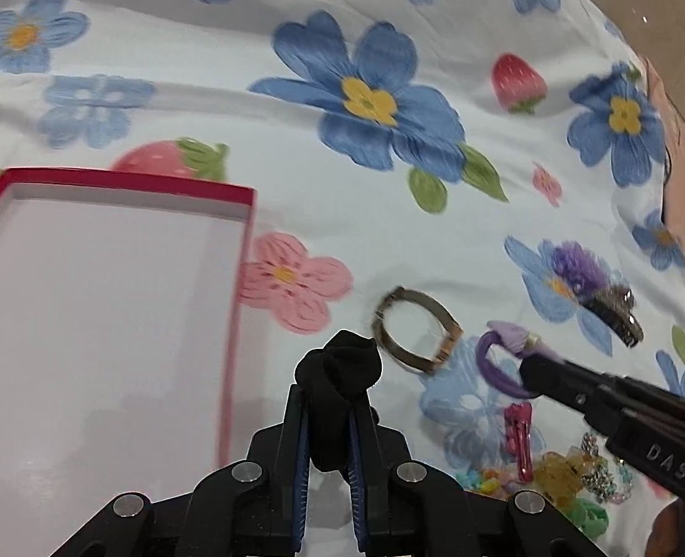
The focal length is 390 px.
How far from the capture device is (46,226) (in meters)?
0.217

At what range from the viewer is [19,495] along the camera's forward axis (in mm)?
114

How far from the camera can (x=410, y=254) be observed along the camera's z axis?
309 millimetres

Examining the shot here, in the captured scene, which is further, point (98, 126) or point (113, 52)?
point (113, 52)

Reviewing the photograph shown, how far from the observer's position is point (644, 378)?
0.343 metres

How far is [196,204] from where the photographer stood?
264 mm

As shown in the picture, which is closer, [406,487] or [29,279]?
[406,487]

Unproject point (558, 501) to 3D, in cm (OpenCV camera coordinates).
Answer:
(14.8, 14.7, 19.9)

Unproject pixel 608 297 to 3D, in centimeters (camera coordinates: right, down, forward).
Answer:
(30.9, 1.8, 37.4)

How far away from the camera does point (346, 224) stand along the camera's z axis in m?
0.306

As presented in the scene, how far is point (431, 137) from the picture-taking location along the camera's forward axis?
17.23 inches

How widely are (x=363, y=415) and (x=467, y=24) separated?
0.580 m

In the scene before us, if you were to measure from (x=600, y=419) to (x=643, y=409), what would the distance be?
0.069 ft

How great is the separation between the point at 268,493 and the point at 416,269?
0.804 ft

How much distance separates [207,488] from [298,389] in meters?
0.049

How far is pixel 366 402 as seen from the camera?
0.111m

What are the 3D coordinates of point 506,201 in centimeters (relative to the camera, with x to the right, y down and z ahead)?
(21.4, -10.2, 46.8)

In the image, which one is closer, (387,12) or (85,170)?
(85,170)

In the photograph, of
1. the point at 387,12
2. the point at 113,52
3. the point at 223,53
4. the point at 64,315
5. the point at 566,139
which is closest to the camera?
the point at 64,315

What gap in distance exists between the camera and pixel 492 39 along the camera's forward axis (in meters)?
0.485

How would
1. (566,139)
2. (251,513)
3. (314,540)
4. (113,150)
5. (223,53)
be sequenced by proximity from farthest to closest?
1. (566,139)
2. (223,53)
3. (113,150)
4. (314,540)
5. (251,513)

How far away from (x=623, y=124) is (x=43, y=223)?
86.1 centimetres

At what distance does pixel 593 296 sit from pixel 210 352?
401 mm
